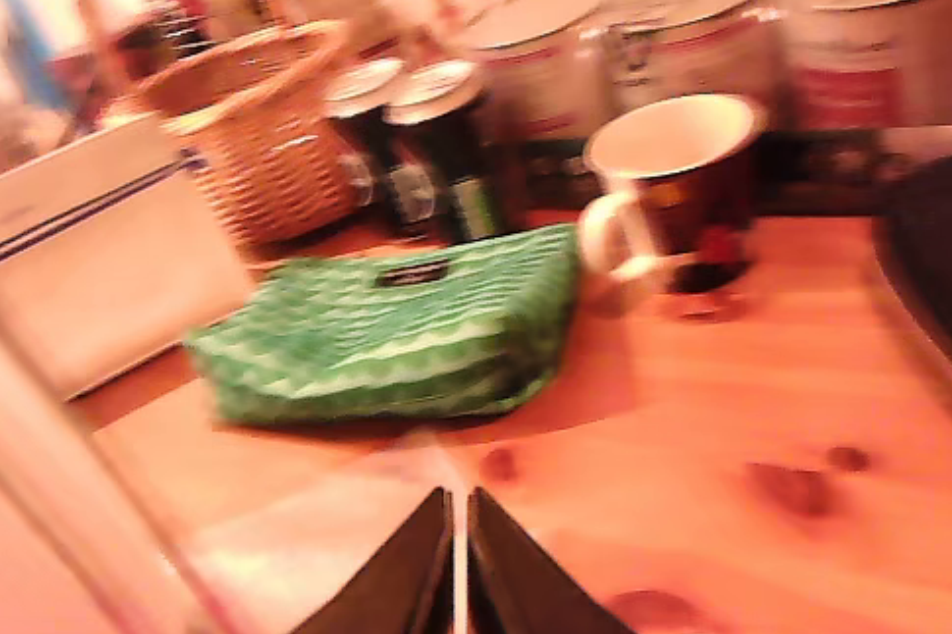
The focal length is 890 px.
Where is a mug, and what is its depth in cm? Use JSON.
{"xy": [682, 185], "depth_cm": 43.6}
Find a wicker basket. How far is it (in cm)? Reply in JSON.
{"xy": [242, 103], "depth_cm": 61.0}
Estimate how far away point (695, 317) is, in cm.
46.5
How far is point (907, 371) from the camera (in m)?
0.389
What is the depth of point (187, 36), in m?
0.805
